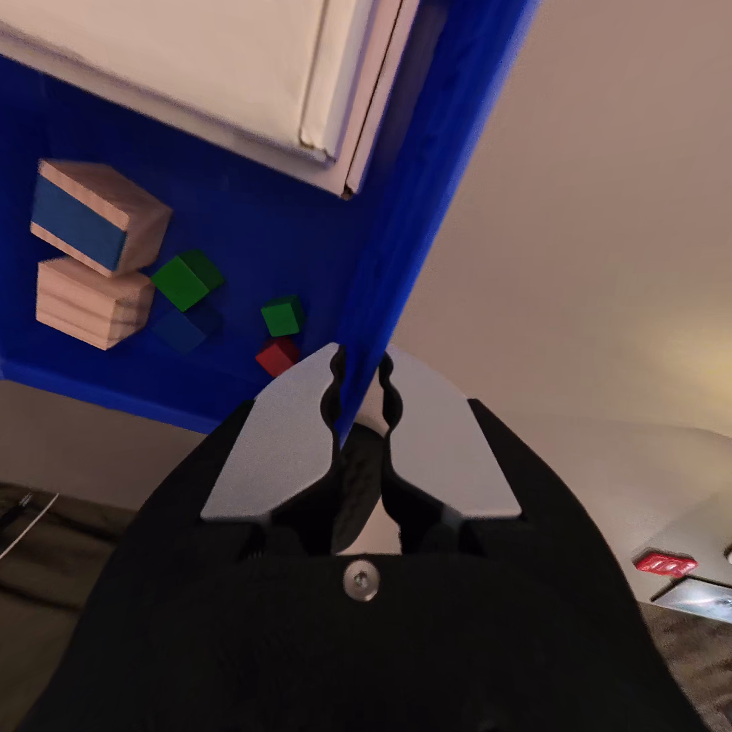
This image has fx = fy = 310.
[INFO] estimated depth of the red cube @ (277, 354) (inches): 8.2
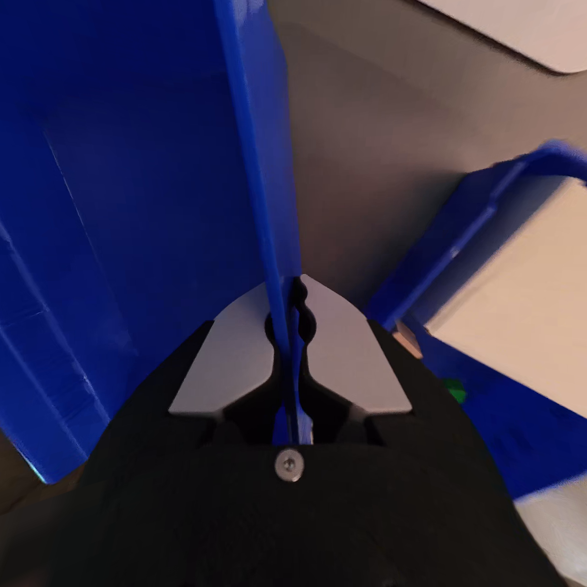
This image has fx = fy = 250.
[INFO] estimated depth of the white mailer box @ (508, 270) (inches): 5.5
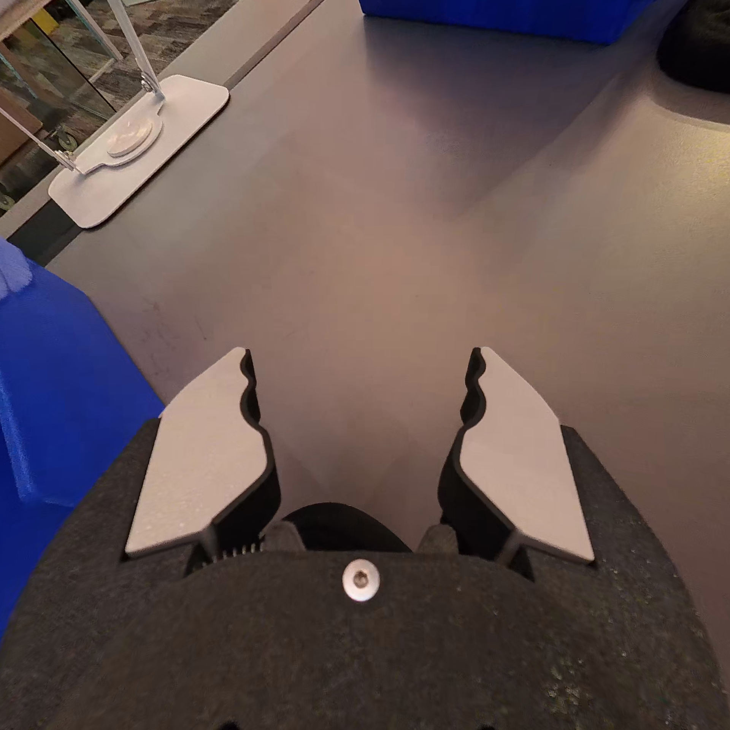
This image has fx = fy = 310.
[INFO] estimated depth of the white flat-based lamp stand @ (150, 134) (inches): 13.8
